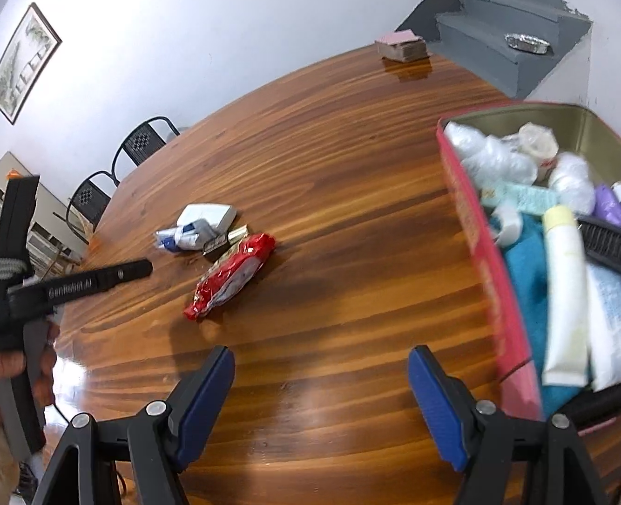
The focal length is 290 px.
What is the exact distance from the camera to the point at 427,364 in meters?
0.093

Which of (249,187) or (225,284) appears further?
(249,187)

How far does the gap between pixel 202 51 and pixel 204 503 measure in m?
2.050

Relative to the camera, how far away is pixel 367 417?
0.158 m

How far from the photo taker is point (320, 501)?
5.24 inches

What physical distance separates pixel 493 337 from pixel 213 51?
1.992 m

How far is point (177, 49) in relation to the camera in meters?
1.362

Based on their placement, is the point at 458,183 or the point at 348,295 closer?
the point at 458,183

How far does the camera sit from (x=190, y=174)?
498 mm

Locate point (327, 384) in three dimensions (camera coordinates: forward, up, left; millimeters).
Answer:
(182, -90, -12)

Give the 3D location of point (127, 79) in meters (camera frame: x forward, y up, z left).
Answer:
(1.432, 1.244, 1.288)

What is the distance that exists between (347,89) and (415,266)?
0.373 meters

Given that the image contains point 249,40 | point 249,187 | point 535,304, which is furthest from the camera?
point 249,40

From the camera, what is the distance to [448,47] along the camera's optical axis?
123.5 centimetres

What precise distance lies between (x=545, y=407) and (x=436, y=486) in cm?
8.0

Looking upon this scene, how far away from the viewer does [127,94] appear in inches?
59.95

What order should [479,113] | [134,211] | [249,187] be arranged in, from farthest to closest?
[134,211]
[249,187]
[479,113]

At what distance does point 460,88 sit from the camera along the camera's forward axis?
0.324 meters

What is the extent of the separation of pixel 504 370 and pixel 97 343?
51.0 centimetres

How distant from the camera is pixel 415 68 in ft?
1.328

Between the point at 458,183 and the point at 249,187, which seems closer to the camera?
the point at 458,183

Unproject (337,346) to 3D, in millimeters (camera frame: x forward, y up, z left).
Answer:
(196, -67, -19)

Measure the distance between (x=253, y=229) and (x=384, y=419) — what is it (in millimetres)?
232
